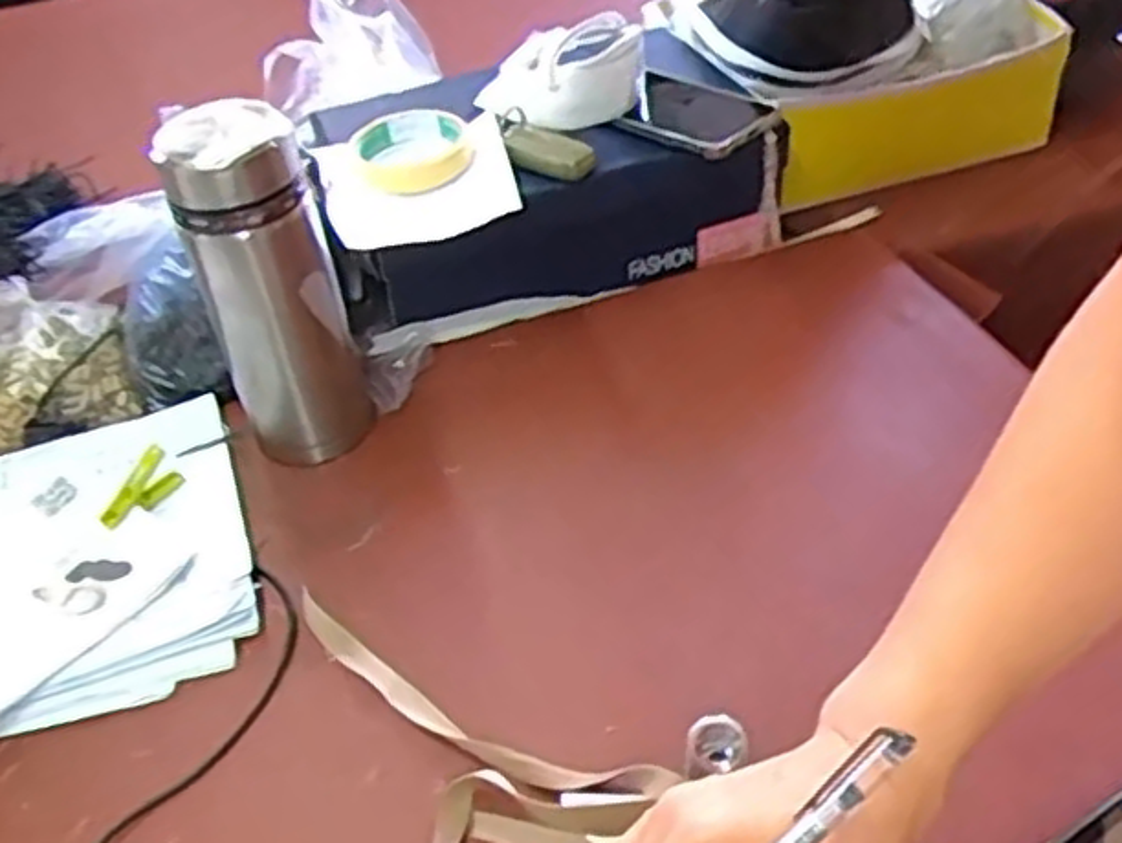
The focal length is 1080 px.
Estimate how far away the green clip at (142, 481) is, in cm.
68.9
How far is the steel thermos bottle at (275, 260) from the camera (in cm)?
68.4
